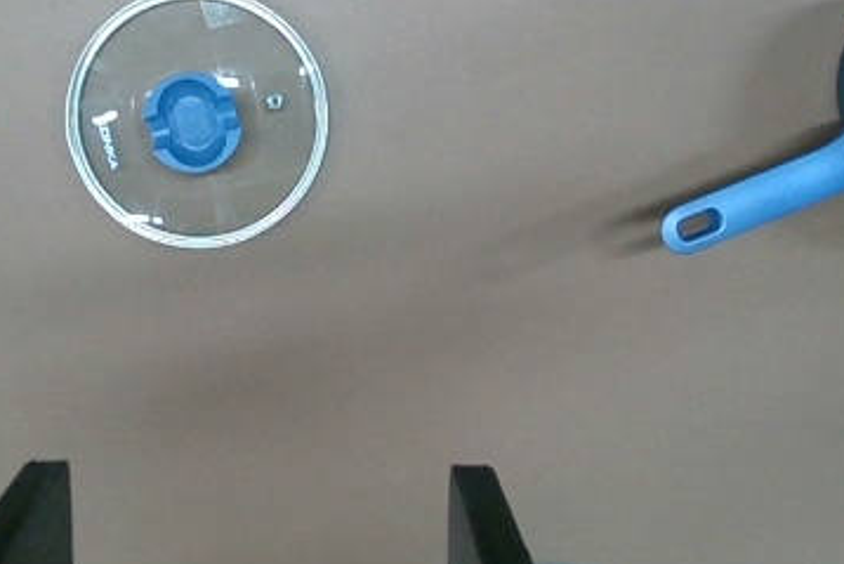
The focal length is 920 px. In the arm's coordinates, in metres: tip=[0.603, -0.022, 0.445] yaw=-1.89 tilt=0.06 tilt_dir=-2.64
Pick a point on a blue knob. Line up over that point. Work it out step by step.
Blue knob: at (194, 121)
Going straight down, the gripper lands at: (274, 163)
Gap right in the picture ≈ -0.048 m
Gap up in the picture ≈ 0.034 m
Picture right, in the arm's axes = (cos(yaw), sin(yaw)) = (cos(-1.89), sin(-1.89)) = (-0.314, -0.949)
Picture up, in the arm's axes = (-sin(yaw), cos(yaw)) = (0.949, -0.314)
Move = gap right × picture right + gap up × picture up = -0.048 × (-0.314, -0.949) + 0.034 × (0.949, -0.314) = (0.047, 0.035) m
Goal = tip + move = (0.603, -0.022) + (0.047, 0.035) = (0.650, 0.013) m
Length of the move = √(0.047² + 0.035²) = 0.059 m
Lined up before the move (within 0.02 m)? 0.059 ≥ 0.02, so no
